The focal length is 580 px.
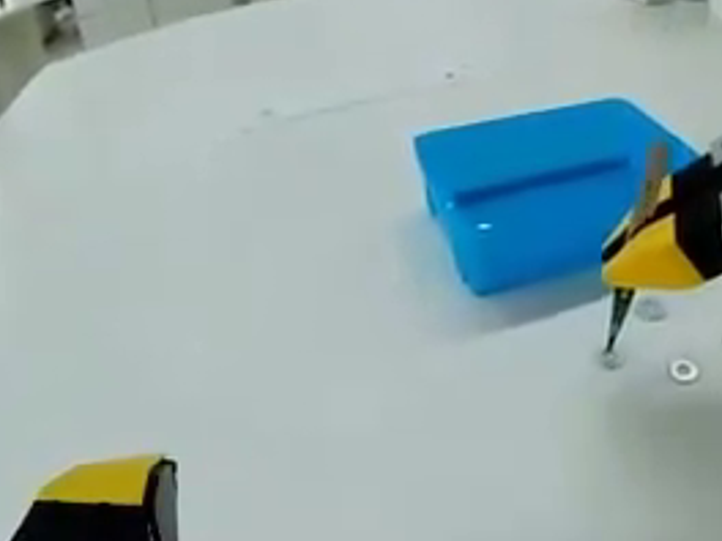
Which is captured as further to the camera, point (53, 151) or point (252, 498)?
point (53, 151)

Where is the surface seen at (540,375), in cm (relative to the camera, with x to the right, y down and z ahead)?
(9.1, 5.7, 28.7)

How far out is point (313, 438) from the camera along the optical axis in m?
0.288

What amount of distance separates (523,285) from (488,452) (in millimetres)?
117

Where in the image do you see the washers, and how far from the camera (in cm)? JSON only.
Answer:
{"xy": [685, 367], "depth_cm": 26.6}

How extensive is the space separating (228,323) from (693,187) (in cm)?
28.0

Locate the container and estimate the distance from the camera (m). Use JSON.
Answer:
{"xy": [537, 187], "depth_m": 0.402}

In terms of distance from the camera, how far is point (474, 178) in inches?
15.89

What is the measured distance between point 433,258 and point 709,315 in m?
0.178

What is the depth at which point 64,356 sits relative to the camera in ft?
1.191

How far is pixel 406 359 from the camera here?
31.6 cm

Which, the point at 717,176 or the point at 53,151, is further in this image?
the point at 53,151

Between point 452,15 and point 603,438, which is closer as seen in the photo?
point 603,438

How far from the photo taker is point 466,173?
0.401m

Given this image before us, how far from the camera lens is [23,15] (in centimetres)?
287.4

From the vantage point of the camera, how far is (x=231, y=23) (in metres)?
0.935

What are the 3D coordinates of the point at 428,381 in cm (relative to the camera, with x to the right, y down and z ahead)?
(3.4, 5.9, 30.2)

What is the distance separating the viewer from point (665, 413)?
0.819 ft

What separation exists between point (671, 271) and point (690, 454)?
0.094 meters
